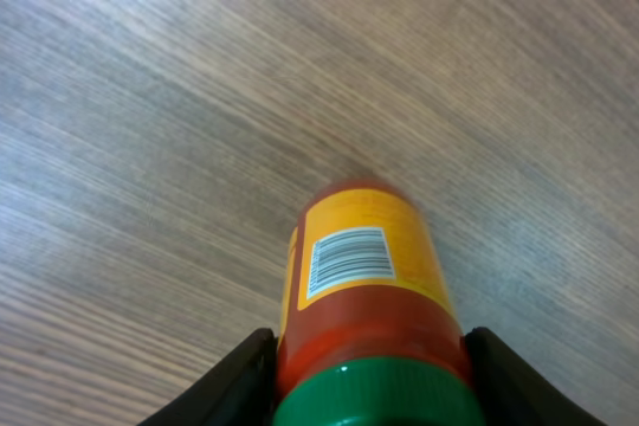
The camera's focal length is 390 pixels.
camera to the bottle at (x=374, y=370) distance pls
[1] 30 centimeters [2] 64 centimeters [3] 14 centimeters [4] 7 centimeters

4

